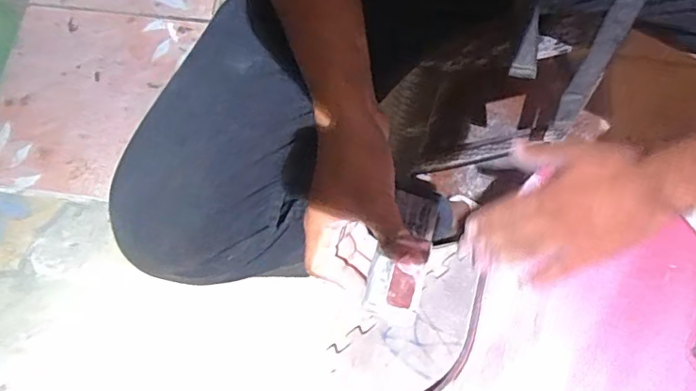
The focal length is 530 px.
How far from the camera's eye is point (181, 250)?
0.40 metres

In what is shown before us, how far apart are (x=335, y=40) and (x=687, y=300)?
0.38m

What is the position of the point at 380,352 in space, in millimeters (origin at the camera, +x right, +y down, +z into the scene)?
(31, 150, 504)

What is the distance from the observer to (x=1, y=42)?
108.6cm

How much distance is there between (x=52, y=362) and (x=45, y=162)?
370 millimetres

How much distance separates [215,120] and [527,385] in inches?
13.48

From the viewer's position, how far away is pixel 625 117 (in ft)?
3.37

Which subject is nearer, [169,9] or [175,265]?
[175,265]

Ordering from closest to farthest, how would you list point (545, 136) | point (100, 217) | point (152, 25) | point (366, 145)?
point (366, 145) → point (545, 136) → point (100, 217) → point (152, 25)

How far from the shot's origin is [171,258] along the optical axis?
39.7 cm

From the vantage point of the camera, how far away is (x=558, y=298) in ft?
1.55

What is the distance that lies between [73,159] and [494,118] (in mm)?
805

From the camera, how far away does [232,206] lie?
1.310 ft

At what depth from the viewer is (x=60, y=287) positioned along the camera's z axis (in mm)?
942

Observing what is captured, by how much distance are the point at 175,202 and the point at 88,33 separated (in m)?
0.86

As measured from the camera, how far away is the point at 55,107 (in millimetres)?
1038

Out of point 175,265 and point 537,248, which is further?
point 537,248

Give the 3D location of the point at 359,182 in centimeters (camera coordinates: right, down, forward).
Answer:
(0.8, -0.9, 37.2)

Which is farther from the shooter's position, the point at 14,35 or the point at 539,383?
the point at 14,35

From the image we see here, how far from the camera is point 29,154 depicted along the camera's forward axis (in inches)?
39.82

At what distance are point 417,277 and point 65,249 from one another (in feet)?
2.63

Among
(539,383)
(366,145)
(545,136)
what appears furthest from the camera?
(545,136)

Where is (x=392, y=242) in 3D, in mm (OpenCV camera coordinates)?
(32, 33, 376)
